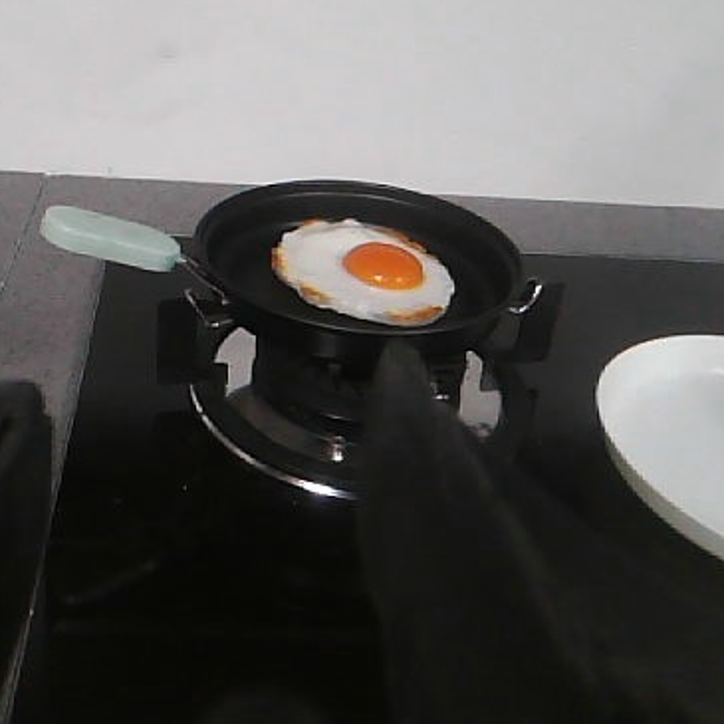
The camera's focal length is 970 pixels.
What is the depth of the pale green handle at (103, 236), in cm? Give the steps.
True size ~ 6.4 cm
Endpoints: (43, 221), (182, 256)
Size in the image = sqrt((182 - 43)**2 + (256 - 221)**2) = 143 px
Depth = focal length * true size / size in the image = 970 * 6.4 / 143 = 43.4 cm
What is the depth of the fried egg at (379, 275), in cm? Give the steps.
True size ~ 9.4 cm
Endpoints: (275, 247), (451, 295)
Size in the image = sqrt((451 - 275)**2 + (295 - 247)**2) = 182 px
Depth = focal length * true size / size in the image = 970 * 9.4 / 182 = 50.1 cm
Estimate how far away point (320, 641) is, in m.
0.378
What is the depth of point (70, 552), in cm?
41.2
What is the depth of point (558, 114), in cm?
74.2
